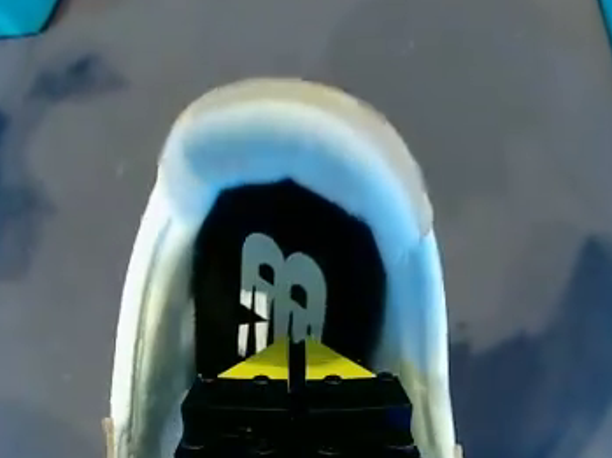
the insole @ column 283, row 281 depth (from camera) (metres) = 0.122
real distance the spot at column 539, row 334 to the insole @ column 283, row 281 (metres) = 0.150
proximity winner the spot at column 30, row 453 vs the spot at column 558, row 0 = spot at column 30, row 453
